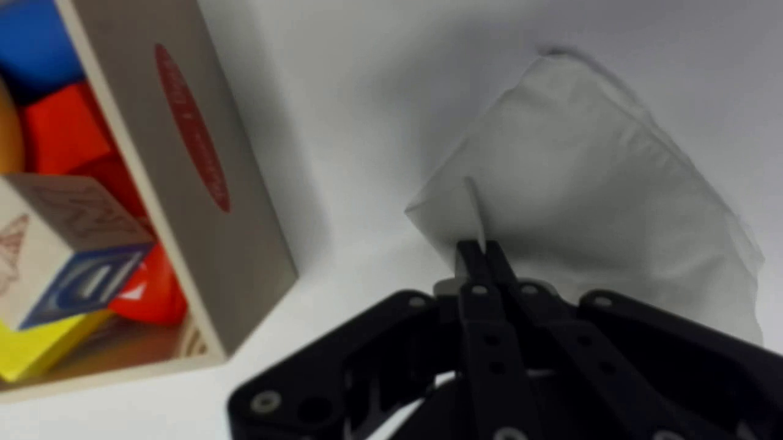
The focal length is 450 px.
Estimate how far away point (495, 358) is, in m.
0.092
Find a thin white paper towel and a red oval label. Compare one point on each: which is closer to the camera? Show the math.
Thin white paper towel: at (607, 217), depth ≈ 17.0 cm
Red oval label: at (188, 120), depth ≈ 14.1 cm
Comparison: 14.1 < 17.0
Closer: red oval label
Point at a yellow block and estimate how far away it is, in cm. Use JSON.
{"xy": [33, 347], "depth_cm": 13.0}
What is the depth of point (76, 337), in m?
0.142
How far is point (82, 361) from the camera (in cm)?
14.4
